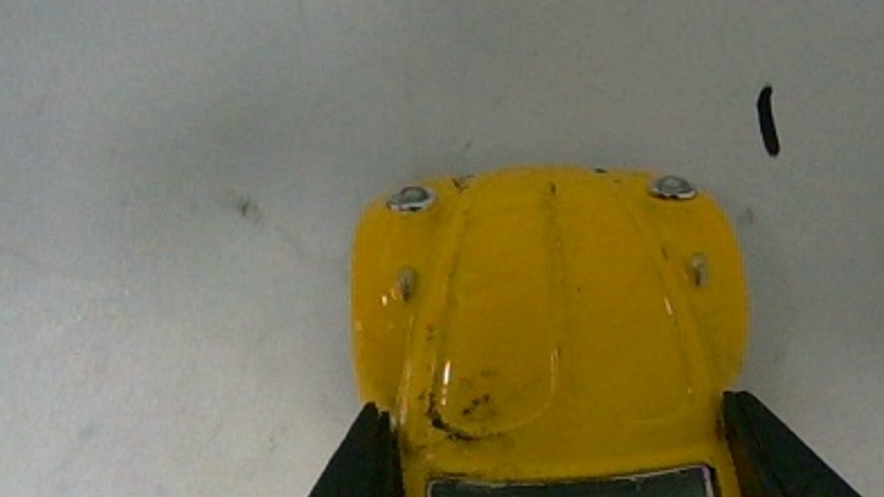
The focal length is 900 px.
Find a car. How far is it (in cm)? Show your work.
Position in the image: (547, 315)
Opposite edges: (400, 472), (731, 456)
Apparent size = √((731 - 400)² + (472 - 456)²) = 331 px
Physical size ≈ 3.3 cm
Depth = focal length · physical size / apparent size = 900 · 3.3 / 331 = 9.0 cm
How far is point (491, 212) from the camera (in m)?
0.095
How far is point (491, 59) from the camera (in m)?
0.115
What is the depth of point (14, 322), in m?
0.113
